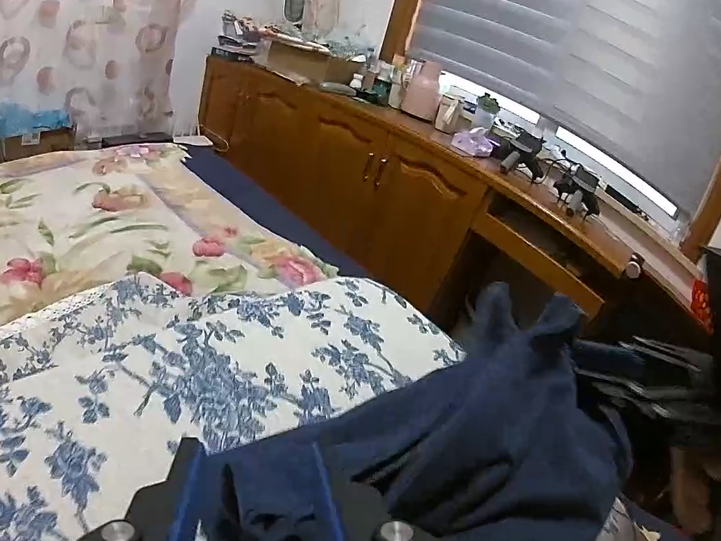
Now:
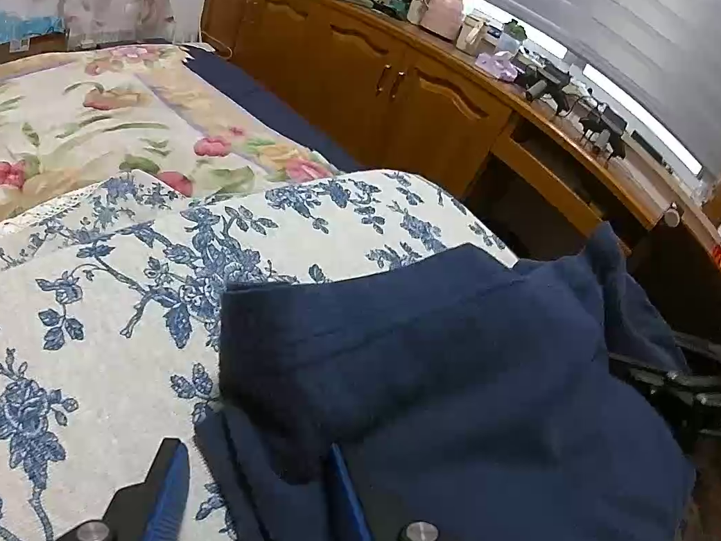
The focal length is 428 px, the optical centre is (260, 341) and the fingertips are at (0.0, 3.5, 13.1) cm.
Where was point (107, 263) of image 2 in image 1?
[123, 365]
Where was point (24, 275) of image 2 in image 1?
[68, 373]
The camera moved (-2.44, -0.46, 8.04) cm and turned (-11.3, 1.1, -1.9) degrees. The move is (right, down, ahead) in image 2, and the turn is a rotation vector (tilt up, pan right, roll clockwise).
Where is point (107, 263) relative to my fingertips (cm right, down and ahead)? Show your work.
Same point in image 1: (123, 365)
Lens distortion: too large to triangulate
Depth: about 17.0 cm
Right of the camera: about -6.4 cm
Down from the camera: about -3.3 cm
From the fingertips = (right, down, depth) - fingertips = (-6.4, -3.3, 17.0) - (0.0, 3.5, 13.1) = (-6.4, -6.8, 3.9) cm
If I closed now, would that point be between the fingertips? no
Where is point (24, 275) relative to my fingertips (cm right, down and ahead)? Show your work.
Same point in image 1: (68, 373)
Lens distortion: too large to triangulate
Depth: about 15.6 cm
Right of the camera: about -9.8 cm
Down from the camera: about -2.7 cm
From the fingertips = (right, down, depth) - fingertips = (-9.8, -2.7, 15.6) - (0.0, 3.5, 13.1) = (-9.8, -6.2, 2.5) cm
If I closed now, would that point be between the fingertips? no
